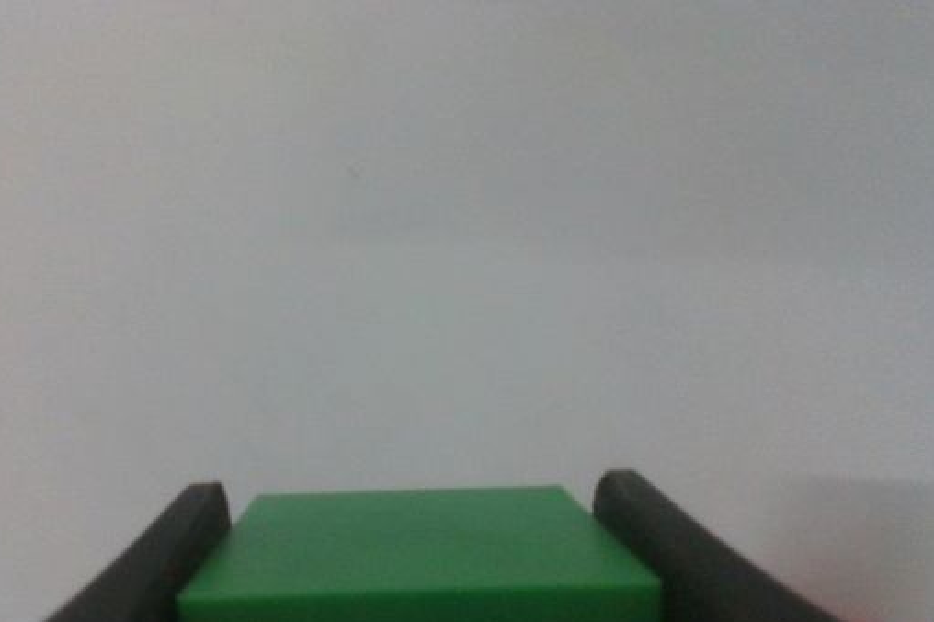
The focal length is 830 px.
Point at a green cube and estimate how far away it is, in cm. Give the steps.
Pixel: (421, 576)
Edges: (197, 574), (653, 574)
Size in pixels = 653 - 197 = 456 px
True size ≈ 5.4 cm
Distance from the camera = focal length · true size / size in pixels = 830 · 5.4 / 456 = 9.8 cm
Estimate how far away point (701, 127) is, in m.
0.28
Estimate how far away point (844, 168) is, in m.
0.28
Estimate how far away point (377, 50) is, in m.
0.28
